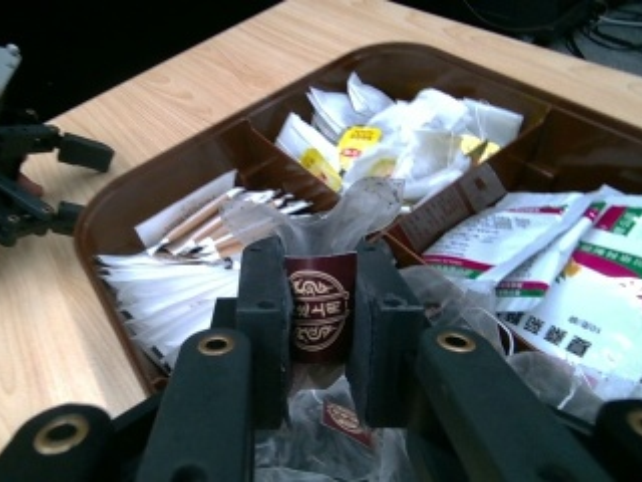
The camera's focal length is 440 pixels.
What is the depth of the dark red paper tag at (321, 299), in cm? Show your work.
Actual size ≈ 2.3 cm
Edges: (321, 256), (321, 362)
Apparent size = 362 - 256 = 106 px
Depth = focal length * actual size / apparent size = 440 * 2.3 / 106 = 9.5 cm
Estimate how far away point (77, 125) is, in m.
0.42
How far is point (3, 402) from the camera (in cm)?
24.3
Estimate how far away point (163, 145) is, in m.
0.37
